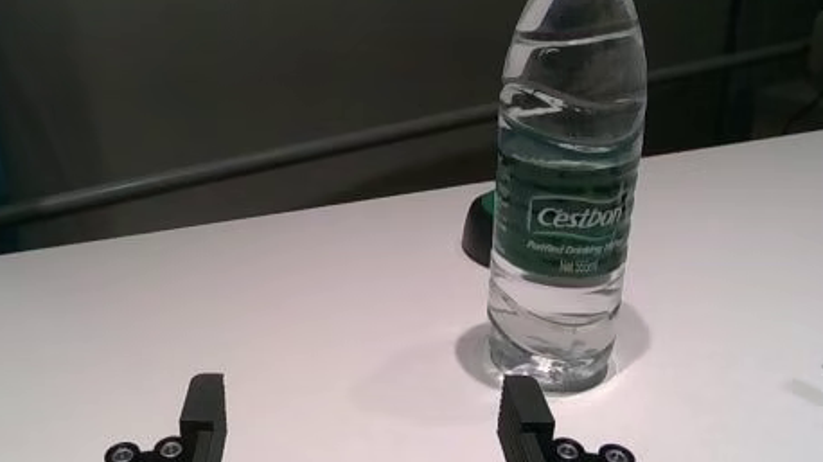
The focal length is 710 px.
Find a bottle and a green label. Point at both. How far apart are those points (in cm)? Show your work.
Bottle: pixel (574, 96), depth ~ 29.6 cm
Green label: pixel (561, 218), depth ~ 31.6 cm
Difference across the image ~ 5.2 cm
Depth difference = 31.6 - 29.6 = 2.0 cm
Total distance = sqrt(difference across the image**2 + depth difference**2) = sqrt(5.2**2 + 2.0**2) = 5.6 cm
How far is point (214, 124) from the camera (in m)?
1.011
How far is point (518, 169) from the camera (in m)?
0.320
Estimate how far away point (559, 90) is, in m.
0.298
